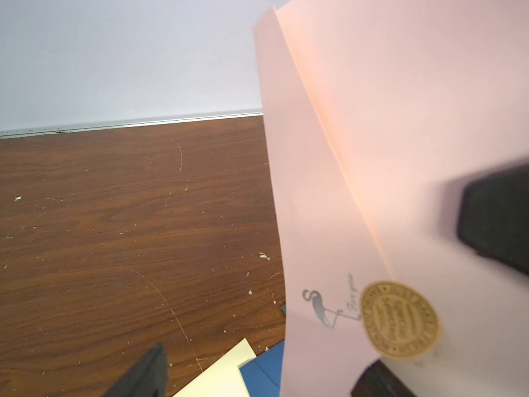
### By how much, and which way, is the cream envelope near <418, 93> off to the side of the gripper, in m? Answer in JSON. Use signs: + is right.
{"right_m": 0.045}

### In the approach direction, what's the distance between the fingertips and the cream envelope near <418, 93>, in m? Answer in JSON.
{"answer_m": 0.010}

